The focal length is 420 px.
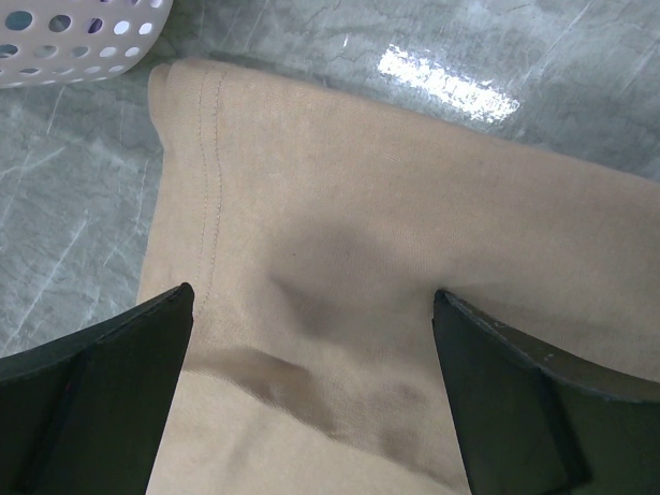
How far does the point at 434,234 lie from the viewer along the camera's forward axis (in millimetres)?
146

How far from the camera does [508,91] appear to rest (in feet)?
0.424

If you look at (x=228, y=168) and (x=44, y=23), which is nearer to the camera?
(x=44, y=23)

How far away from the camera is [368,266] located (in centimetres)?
15.9

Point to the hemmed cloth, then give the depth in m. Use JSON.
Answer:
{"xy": [363, 203], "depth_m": 0.155}

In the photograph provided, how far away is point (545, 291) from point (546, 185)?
34 mm

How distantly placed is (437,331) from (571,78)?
3.46 inches

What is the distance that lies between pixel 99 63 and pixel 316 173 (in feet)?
0.304

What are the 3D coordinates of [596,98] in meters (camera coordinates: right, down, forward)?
(0.077, -0.043, 0.120)

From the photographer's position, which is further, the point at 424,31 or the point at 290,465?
the point at 290,465

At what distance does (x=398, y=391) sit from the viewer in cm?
16.6

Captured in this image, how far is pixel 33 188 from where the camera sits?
24.2 cm

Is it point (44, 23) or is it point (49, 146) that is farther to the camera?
point (49, 146)

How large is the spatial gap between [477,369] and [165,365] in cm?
8.9

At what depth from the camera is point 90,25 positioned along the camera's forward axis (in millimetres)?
140

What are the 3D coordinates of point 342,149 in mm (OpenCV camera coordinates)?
(5, -36, 153)

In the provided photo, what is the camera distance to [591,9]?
116mm

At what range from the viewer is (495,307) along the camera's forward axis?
0.144 metres
